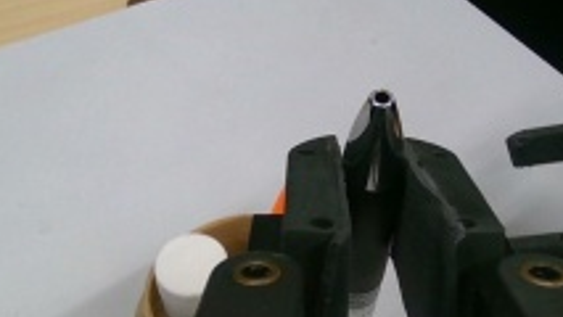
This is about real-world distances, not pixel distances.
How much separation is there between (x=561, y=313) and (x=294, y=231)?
38 millimetres

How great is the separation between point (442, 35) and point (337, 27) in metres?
0.098

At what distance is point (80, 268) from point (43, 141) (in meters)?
0.090

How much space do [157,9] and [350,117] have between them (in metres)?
0.170

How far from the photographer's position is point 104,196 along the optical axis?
1.108ft

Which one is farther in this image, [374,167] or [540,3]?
[540,3]

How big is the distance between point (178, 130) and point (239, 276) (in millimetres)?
310

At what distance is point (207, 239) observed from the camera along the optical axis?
209 mm

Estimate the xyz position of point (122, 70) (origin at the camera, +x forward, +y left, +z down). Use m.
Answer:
(0.404, 0.107, -0.060)

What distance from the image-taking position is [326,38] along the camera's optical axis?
0.465 meters

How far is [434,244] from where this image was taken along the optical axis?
8.7 cm

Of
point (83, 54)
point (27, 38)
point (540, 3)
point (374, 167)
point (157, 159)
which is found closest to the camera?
point (374, 167)

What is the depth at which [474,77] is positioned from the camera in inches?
18.50

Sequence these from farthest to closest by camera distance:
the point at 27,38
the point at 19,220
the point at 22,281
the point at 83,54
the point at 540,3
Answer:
1. the point at 540,3
2. the point at 27,38
3. the point at 83,54
4. the point at 19,220
5. the point at 22,281

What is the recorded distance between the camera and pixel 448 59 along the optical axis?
47.8 cm

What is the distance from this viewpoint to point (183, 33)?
17.24 inches

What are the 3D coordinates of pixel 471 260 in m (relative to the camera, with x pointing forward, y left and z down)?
(0.080, -0.028, 0.015)

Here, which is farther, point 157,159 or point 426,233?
point 157,159

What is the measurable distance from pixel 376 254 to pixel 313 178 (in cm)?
3.0

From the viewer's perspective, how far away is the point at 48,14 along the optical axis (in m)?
0.457

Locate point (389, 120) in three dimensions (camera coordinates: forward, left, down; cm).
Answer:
(10.7, -2.0, -0.7)

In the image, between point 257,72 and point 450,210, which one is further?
point 257,72

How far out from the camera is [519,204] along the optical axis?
0.390 meters
